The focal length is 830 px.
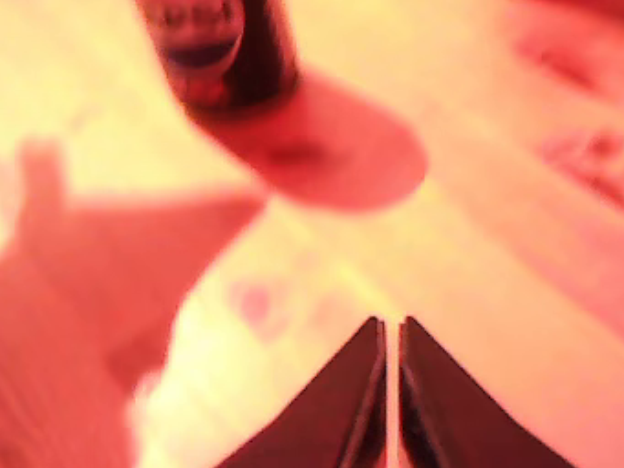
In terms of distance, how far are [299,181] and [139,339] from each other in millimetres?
95

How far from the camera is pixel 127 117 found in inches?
16.55

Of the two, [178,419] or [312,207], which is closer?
[178,419]

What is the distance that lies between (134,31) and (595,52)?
25.6cm

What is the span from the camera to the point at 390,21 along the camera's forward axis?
0.435 meters

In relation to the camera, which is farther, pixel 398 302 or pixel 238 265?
pixel 238 265

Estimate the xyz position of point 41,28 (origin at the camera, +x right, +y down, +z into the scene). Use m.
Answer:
(-0.160, -0.122, 0.498)

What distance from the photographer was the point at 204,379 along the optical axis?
0.304 meters

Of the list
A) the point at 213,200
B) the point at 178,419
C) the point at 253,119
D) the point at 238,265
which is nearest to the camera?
the point at 178,419

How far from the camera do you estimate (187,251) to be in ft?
1.143

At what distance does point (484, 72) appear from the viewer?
1.280ft

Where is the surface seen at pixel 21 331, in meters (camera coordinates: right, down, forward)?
(-0.112, 0.037, 0.336)

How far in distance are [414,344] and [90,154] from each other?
1.032ft

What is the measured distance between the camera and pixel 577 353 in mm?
279

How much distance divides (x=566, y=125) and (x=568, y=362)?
12.2 cm

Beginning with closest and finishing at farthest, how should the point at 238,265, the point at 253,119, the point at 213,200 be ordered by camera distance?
the point at 238,265 → the point at 213,200 → the point at 253,119

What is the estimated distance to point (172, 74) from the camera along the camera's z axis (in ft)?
1.264

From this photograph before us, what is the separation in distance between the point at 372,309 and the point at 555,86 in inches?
5.76

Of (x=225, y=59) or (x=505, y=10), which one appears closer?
(x=225, y=59)

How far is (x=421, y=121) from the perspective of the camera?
375mm

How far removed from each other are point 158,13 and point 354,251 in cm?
13.2

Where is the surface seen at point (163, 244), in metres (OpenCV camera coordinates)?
(-0.062, 0.004, 0.354)

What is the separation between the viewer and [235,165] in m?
0.379
